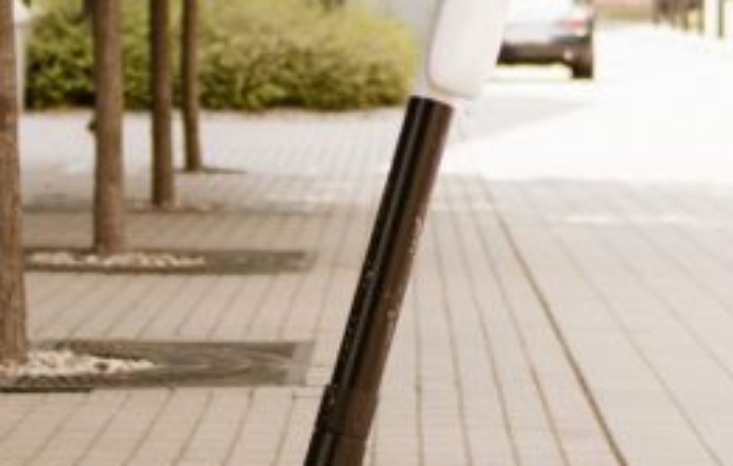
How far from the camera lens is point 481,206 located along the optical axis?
24.4 metres

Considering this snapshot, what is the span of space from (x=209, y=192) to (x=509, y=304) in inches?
360

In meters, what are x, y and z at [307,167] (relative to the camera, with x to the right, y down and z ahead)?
(-0.48, -0.53, 29.59)

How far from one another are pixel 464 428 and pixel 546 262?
290 inches

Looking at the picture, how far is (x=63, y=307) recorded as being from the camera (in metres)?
16.7

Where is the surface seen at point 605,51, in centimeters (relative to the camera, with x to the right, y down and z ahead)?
(469, -356, 7219)

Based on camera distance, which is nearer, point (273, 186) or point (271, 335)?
point (271, 335)

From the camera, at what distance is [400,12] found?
55.9 meters

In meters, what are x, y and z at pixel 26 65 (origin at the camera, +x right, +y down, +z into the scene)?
(-3.61, -1.77, 38.99)

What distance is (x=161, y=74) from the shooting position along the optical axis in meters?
22.9

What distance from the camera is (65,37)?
1549 inches

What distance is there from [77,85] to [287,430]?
27566 millimetres

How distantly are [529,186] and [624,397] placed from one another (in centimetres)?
1347

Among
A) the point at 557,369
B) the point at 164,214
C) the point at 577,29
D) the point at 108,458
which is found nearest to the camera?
the point at 108,458

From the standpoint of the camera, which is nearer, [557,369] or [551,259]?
[557,369]

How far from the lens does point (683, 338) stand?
1530cm

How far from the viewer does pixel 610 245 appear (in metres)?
20.8

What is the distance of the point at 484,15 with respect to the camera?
6.59 meters

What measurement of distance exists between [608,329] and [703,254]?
4441 millimetres

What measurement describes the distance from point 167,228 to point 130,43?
15755 millimetres

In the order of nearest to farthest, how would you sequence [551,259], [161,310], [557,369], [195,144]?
[557,369] → [161,310] → [551,259] → [195,144]

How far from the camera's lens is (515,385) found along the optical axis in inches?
531

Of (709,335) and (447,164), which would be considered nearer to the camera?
(709,335)
